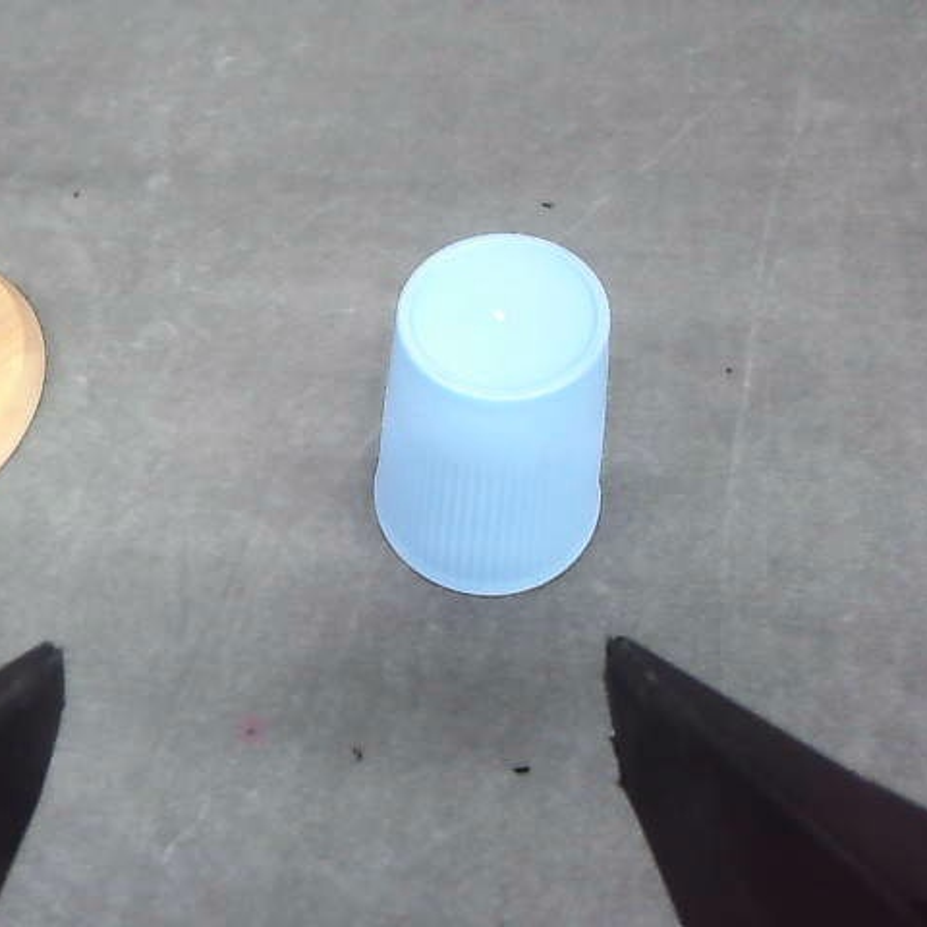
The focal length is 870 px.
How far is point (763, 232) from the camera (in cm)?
37.6
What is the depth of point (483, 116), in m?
0.427
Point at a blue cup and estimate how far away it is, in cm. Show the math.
Pixel: (487, 493)
Edges: (385, 407), (603, 420)
Apparent size = sqrt((603 - 385)^2 + (420 - 407)^2) = 218 px
Actual size ≈ 6.4 cm
Depth = focal length * actual size / apparent size = 870 * 6.4 / 218 = 25.5 cm
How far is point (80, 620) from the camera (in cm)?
32.1
